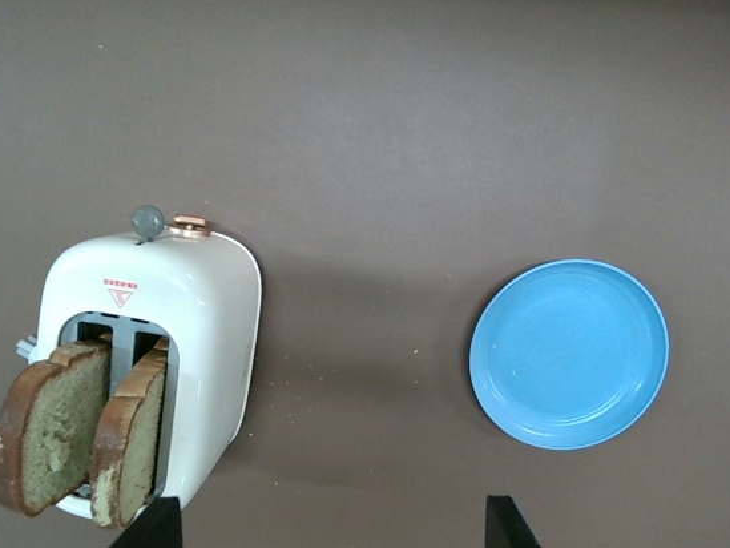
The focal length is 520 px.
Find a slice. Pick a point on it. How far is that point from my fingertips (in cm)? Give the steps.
Where the fingertips would meet: at (336, 506), depth ≈ 16.4 cm
Slice: at (55, 402), depth ≈ 33.0 cm
Ahead = object depth - fingertip depth = 33.0 - 16.4 = 16.6 cm
Right of the fingertips ≈ -19.2 cm
Down from the fingertips ≈ -0.3 cm
Straight-line distance = √(ahead² + right² + down²) = √(16.6² + (-19.2)² + (-0.3)²) = 25.4 cm
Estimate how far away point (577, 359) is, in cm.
53.2
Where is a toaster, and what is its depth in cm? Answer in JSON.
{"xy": [180, 282], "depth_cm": 36.0}
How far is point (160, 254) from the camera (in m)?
0.364
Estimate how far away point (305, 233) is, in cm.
51.2
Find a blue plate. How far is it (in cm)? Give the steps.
Pixel: (569, 346)
Edge pixels: (498, 425), (640, 283)
Apparent size = √((640 - 498)² + (425 - 283)²) = 201 px
Physical size ≈ 19.9 cm
Distance from the camera = focal length · physical size / apparent size = 520 · 19.9 / 201 = 51.5 cm
